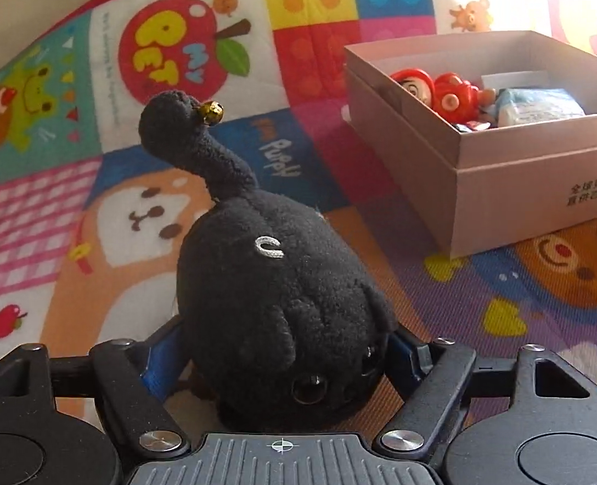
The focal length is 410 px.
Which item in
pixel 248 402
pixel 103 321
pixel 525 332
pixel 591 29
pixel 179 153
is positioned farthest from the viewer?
pixel 591 29

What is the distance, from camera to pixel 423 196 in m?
0.219

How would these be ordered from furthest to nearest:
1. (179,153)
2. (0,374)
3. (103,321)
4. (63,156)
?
1. (63,156)
2. (103,321)
3. (179,153)
4. (0,374)

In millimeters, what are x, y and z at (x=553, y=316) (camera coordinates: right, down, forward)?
(118, 35, 161)

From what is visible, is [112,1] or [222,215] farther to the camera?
[112,1]

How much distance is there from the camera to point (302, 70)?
410mm

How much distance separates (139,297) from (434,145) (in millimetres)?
175

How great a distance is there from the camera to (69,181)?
354 mm

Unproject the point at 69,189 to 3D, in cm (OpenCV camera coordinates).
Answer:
(-21.7, -4.9, 34.4)

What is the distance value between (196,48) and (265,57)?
74 mm

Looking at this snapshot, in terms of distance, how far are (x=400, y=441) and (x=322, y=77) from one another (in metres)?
0.408

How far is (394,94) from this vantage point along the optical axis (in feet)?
0.731

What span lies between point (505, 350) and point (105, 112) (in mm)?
410

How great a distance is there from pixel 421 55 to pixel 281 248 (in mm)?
269

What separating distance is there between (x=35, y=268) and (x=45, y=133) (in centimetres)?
20.0

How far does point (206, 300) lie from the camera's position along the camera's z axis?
11.3 cm

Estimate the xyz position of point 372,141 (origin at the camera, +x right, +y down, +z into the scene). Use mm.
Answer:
(55, -73, 291)

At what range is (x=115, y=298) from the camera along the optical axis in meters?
0.218

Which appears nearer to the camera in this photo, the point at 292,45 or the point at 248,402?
the point at 248,402

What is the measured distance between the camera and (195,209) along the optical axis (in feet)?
0.909

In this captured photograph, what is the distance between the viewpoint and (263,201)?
13.2 centimetres

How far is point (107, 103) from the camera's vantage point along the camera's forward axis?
38.0 cm
